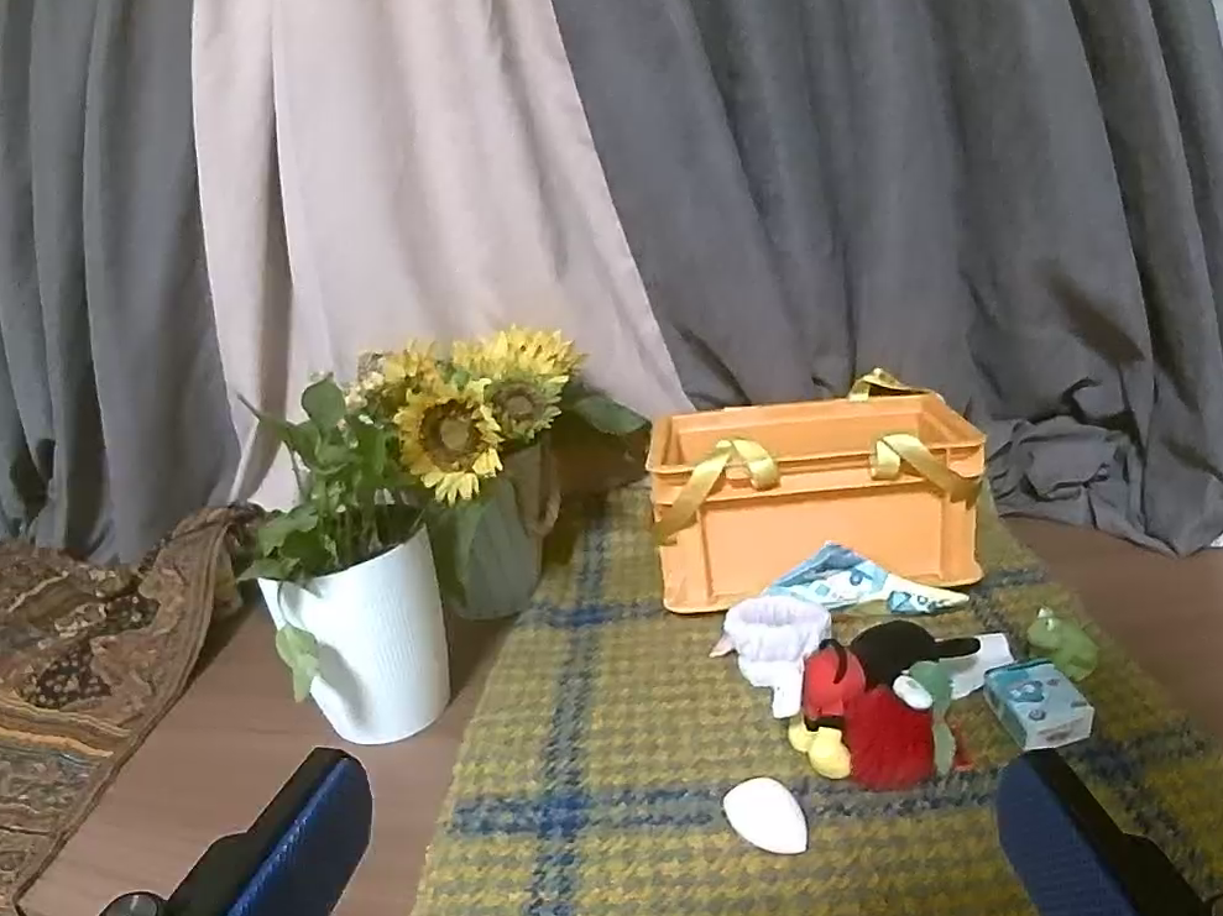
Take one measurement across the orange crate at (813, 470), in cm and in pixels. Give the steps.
True size ~ 27.4 cm
Edge pixels: (653, 517), (979, 481)
Size in pixels = sqrt((979 - 653)**2 + (517 - 481)**2) = 328 px
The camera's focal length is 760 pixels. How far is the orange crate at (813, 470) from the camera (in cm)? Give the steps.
Distance = focal length * true size / size in pixels = 760 * 27.4 / 328 = 63.5 cm
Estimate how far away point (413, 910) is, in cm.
37.5
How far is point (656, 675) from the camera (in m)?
0.58
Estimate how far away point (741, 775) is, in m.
0.46
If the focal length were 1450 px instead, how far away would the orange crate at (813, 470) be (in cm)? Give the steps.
Distance = focal length * true size / size in pixels = 1450 * 27.4 / 328 = 121.1 cm
